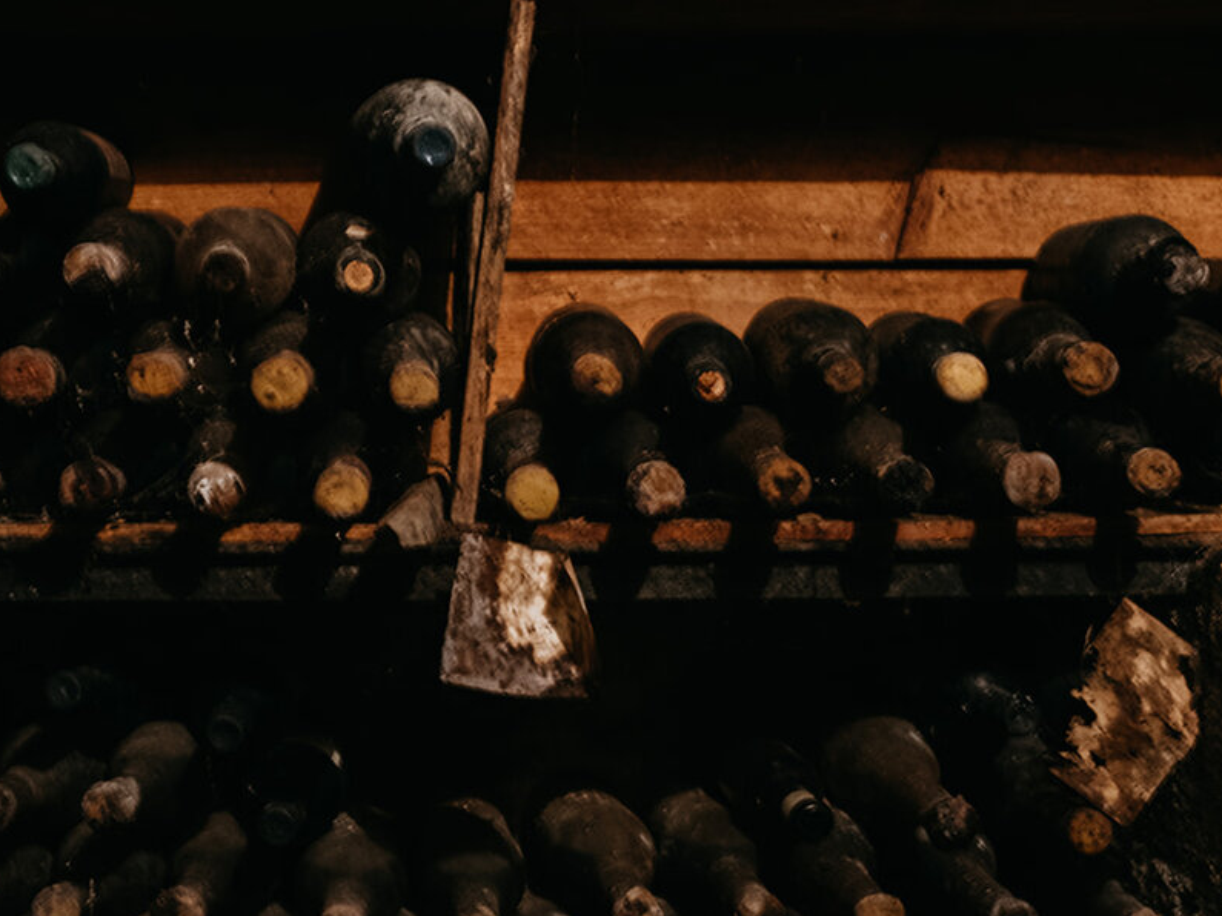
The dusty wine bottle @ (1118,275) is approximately 8.5 cm in width.
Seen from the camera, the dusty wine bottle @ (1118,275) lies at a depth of 94.4 cm.
